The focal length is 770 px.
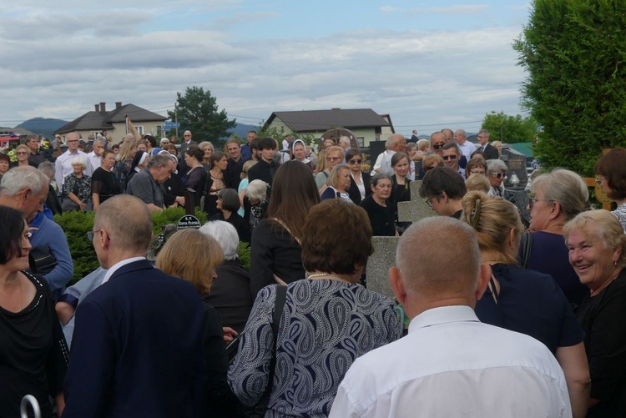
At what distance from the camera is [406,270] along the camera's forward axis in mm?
2348

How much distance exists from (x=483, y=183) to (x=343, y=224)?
404 cm

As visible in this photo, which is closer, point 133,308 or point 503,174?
point 133,308

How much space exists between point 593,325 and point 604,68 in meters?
4.87

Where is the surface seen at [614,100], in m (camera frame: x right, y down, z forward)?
(3.23, -1.16, 8.30)

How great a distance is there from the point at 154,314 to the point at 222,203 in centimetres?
673

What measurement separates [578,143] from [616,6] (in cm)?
151

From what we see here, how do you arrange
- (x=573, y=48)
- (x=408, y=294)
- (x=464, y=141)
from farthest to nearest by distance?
(x=464, y=141) > (x=573, y=48) > (x=408, y=294)

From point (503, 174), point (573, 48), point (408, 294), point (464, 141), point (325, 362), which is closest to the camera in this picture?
point (408, 294)

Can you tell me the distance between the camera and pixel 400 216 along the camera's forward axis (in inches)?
427

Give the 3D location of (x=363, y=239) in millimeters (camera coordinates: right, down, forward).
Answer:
(240, 143, 3684)

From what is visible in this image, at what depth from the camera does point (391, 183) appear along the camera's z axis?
9922 mm

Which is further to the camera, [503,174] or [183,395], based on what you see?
[503,174]

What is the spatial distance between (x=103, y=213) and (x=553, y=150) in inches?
259

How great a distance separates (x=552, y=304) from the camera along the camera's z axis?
3523 millimetres

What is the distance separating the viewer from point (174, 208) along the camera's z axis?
1041 centimetres

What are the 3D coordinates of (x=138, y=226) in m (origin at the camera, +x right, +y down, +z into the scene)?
(-0.82, 0.08, 3.66)

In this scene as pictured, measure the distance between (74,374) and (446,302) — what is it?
180 centimetres

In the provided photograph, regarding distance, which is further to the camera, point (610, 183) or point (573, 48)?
point (573, 48)

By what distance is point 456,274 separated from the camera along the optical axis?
2.31 metres

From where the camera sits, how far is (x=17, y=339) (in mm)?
3762

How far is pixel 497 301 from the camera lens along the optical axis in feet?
11.7

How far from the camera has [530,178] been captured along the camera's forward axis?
10.6m
